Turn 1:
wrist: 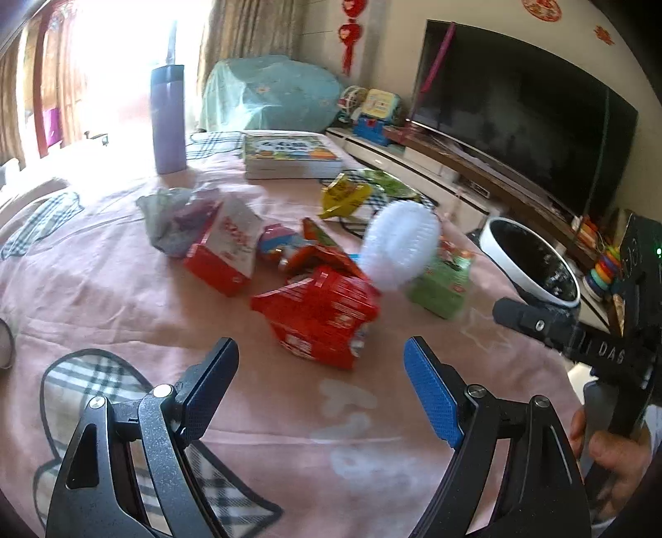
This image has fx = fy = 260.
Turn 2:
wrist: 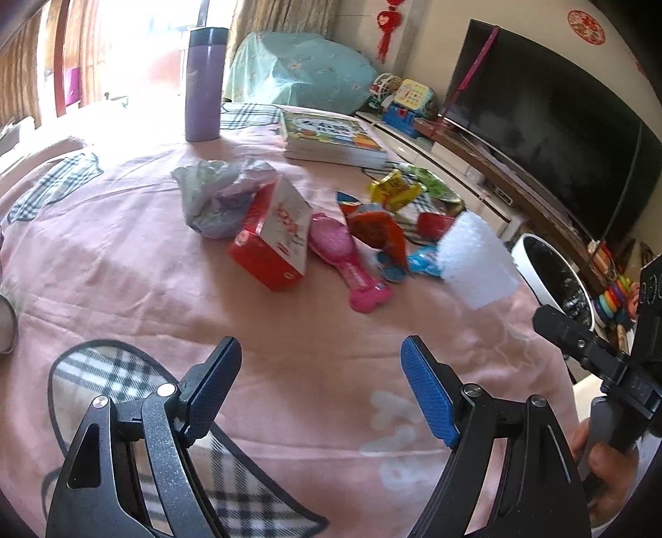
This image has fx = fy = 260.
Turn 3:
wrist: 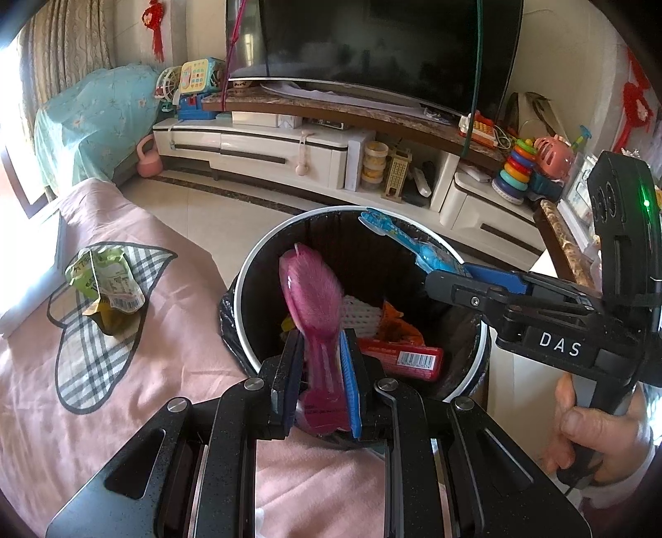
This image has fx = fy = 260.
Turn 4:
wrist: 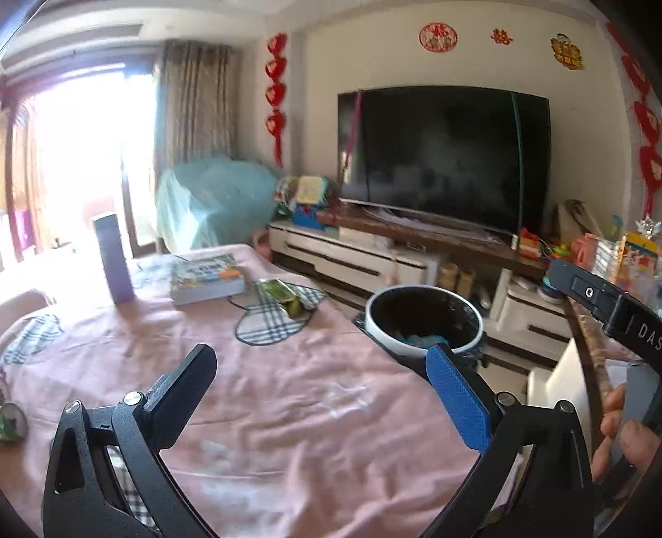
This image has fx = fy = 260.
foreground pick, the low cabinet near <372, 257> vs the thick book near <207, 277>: the thick book
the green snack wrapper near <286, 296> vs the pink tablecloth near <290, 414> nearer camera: the pink tablecloth
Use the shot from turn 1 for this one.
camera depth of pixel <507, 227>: 35.7 centimeters
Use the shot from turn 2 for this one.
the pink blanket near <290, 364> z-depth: 15.2 centimeters
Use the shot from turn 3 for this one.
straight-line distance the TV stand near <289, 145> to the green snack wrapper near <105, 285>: 90.4 centimeters
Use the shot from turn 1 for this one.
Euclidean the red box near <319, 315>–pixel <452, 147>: 134.5 centimeters
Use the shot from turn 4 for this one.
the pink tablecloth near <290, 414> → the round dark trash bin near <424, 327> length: 33.6 centimeters
